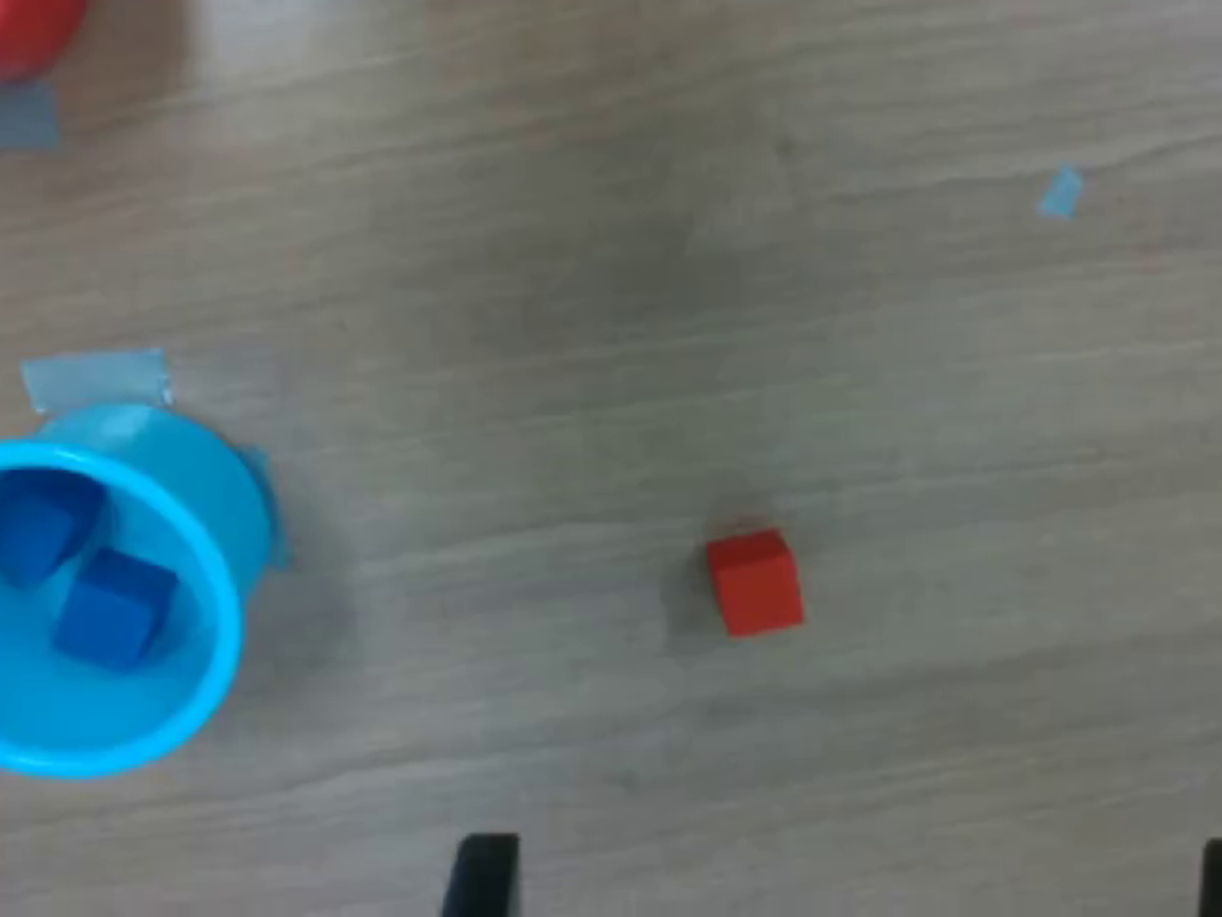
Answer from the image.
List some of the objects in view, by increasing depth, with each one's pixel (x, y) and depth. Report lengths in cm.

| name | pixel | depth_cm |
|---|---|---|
| blue cup | [184, 499] | 31.2 |
| blue cube | [46, 516] | 35.2 |
| blue cube | [117, 606] | 36.1 |
| blue tape piece | [1060, 199] | 36.9 |
| blue tape piece | [60, 383] | 37.1 |
| red cube | [757, 589] | 37.7 |
| blue tape piece | [279, 547] | 39.2 |

